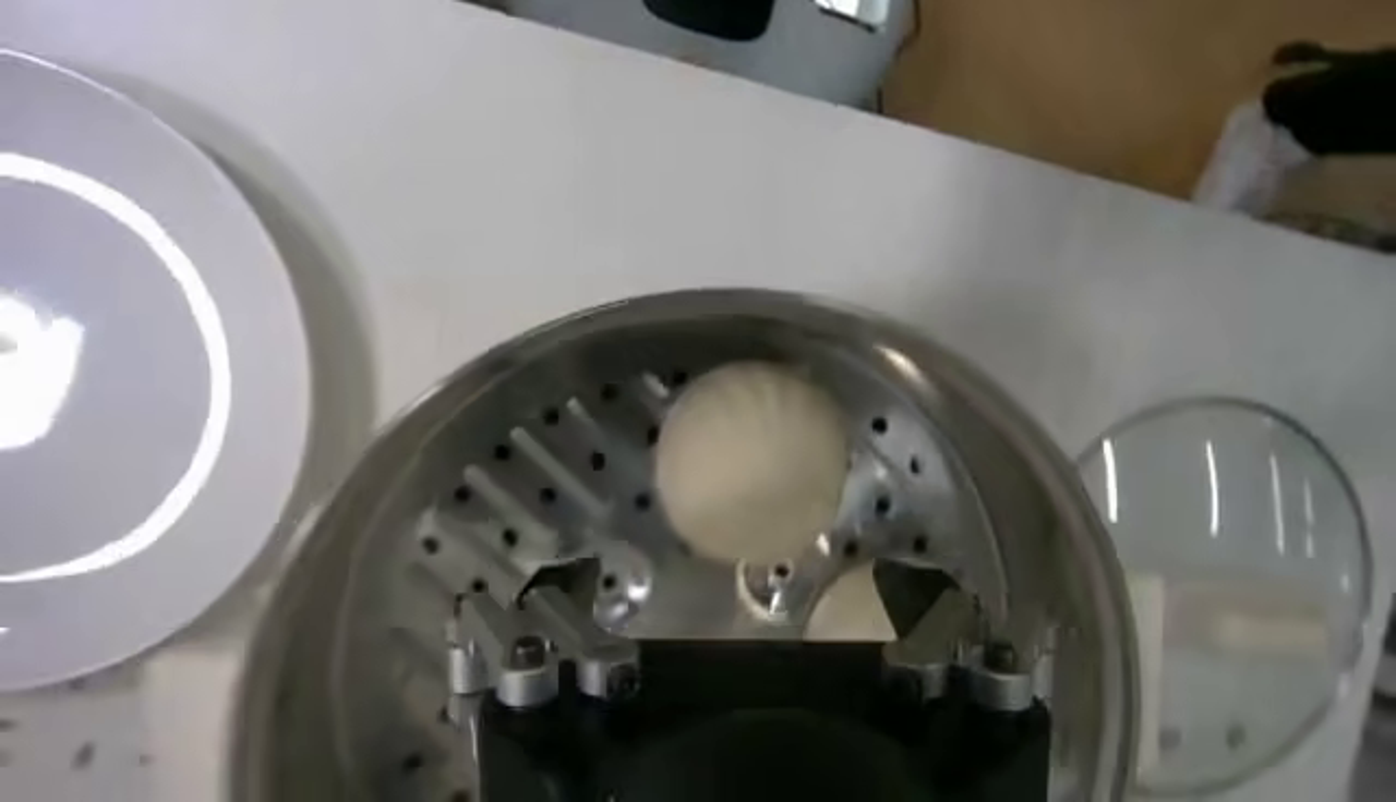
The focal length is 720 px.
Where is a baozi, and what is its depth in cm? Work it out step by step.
Pixel: (753, 458)
Edges: (751, 360), (751, 559)
Apparent span = 559 - 360 = 199 px
Physical span: about 7.4 cm
Distance = focal length * physical span / apparent span = 720 * 7.4 / 199 = 26.8 cm
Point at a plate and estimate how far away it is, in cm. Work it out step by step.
Pixel: (110, 436)
Edges: (154, 116), (154, 646)
Apparent span = 646 - 116 = 530 px
Physical span: about 27.8 cm
Distance = focal length * physical span / apparent span = 720 * 27.8 / 530 = 37.8 cm
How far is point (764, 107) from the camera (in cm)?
43.9
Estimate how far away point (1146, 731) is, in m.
0.506
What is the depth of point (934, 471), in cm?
30.9
